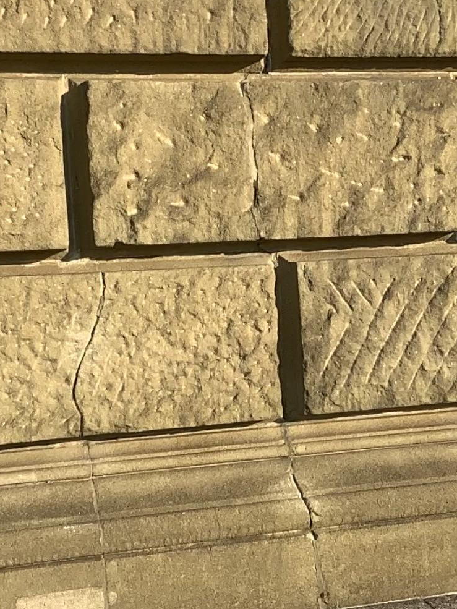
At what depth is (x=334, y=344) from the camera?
2.84m

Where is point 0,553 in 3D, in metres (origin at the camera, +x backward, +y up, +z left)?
(-2.46, -0.63, 0.58)

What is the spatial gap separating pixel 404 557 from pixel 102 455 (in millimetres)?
892

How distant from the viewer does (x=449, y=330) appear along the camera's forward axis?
292cm

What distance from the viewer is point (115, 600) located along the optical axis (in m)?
2.53

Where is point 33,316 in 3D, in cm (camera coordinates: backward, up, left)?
(-257, -3, 51)

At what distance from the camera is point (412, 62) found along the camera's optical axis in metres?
2.89

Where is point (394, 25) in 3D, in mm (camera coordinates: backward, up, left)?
(-2864, 801, -475)

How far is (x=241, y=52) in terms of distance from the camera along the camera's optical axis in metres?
2.73

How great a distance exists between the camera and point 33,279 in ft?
8.42

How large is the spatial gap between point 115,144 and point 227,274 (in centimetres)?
46

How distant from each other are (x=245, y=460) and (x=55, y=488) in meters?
0.53

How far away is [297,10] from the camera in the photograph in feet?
9.11

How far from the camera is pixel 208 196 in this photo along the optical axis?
2700 millimetres

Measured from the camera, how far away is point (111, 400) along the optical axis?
2.64 metres
